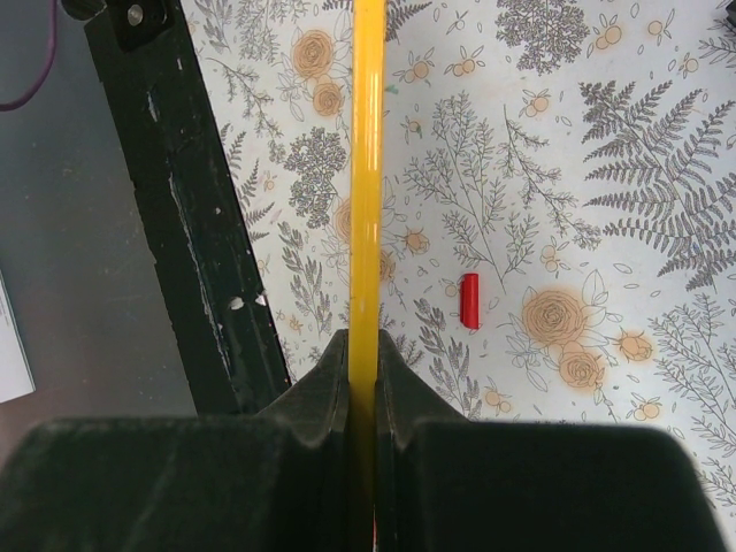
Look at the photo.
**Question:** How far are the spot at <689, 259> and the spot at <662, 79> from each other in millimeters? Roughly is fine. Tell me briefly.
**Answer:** 118 millimeters or so.

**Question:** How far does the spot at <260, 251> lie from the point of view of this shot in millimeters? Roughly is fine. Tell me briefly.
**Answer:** 418 millimeters from the camera.

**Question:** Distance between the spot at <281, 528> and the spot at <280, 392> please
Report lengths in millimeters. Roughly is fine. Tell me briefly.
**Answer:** About 400 millimeters.

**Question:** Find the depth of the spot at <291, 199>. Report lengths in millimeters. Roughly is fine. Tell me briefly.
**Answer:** Somewhere near 400 millimeters.

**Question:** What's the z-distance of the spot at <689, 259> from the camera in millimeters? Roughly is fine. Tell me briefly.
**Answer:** About 293 millimeters.

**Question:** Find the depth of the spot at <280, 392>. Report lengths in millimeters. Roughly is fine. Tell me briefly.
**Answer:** Roughly 425 millimeters.

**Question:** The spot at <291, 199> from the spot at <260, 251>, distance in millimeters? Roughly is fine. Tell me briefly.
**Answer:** About 57 millimeters.

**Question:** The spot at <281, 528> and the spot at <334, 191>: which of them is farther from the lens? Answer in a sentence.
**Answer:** The spot at <334, 191> sits farther back.

